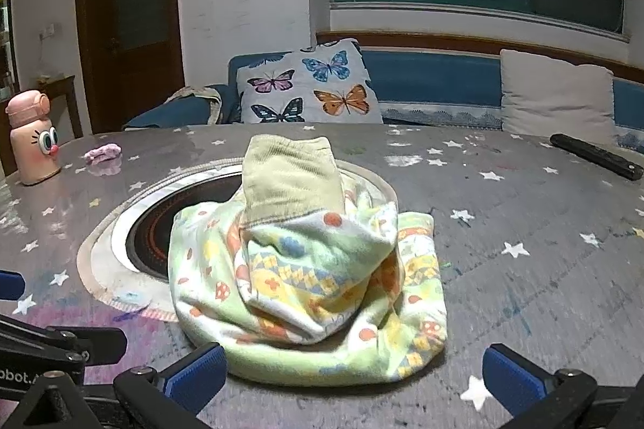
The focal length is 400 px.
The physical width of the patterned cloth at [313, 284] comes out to 7.5 inches.
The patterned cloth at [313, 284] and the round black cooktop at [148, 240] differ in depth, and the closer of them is the patterned cloth.
